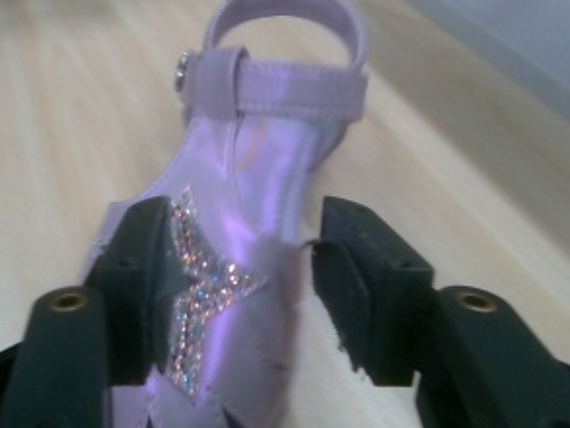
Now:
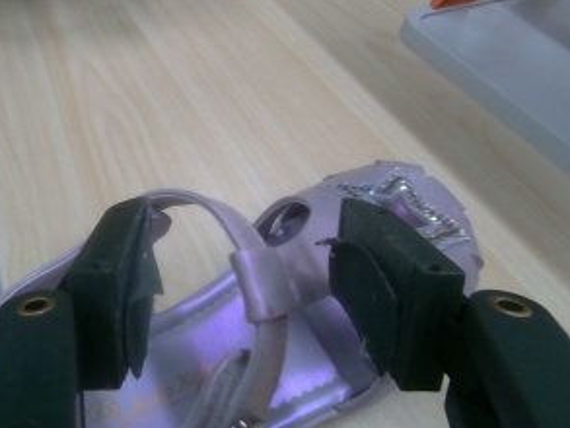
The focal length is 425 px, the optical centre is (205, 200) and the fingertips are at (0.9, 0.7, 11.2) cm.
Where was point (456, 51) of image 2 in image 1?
[463, 5]
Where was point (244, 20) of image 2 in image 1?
out of view
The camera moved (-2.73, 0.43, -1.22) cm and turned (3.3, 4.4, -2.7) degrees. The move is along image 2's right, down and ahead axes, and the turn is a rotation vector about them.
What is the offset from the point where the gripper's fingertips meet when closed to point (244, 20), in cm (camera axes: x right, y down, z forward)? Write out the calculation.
In image 1: out of view, so can't triangulate
Estimated depth ≈ 28.4 cm
Right of the camera = (x − centre x) × depth ÷ focal length = (244 − 205) × 28.4 ÷ 425 = 2.6 cm
Down from the camera = (y − centre y) × depth ÷ focal length = (20 − 200) × 28.4 ÷ 425 = -12.0 cm
Offset = (right, down, depth) − fingertips = (2.6, -12.0, 28.4) − (0.9, 0.7, 11.2) = (1.7, -12.7, 17.2) cm
Between the fingers? no
